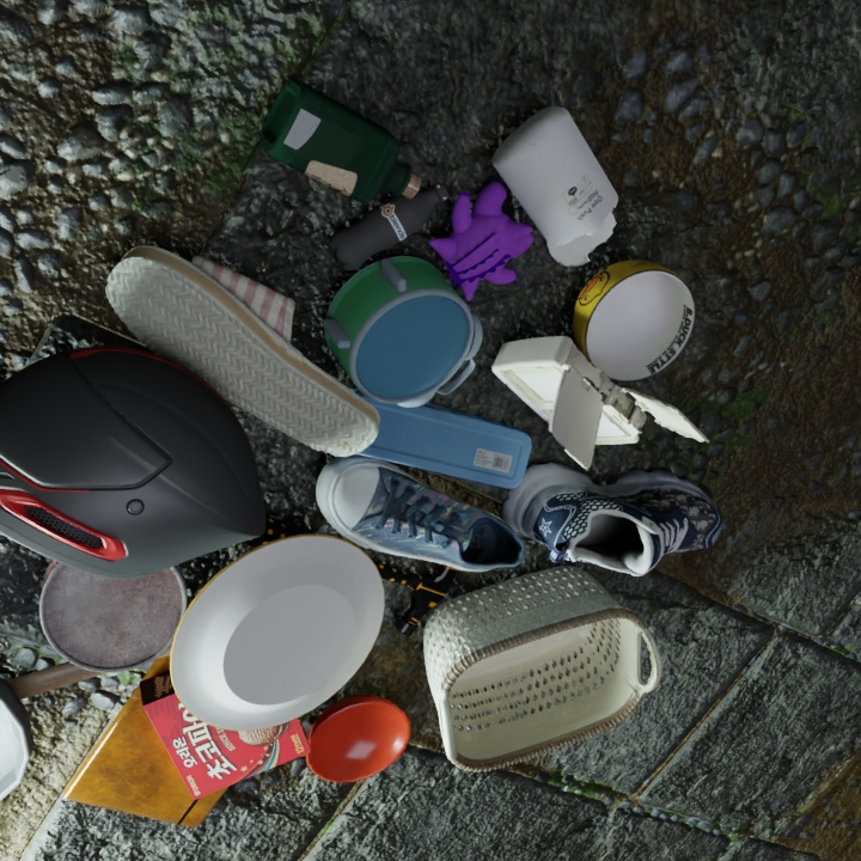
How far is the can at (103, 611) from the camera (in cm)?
101.9
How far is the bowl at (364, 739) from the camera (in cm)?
124.4
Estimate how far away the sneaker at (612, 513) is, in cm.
116.2
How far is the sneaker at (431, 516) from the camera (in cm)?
108.4
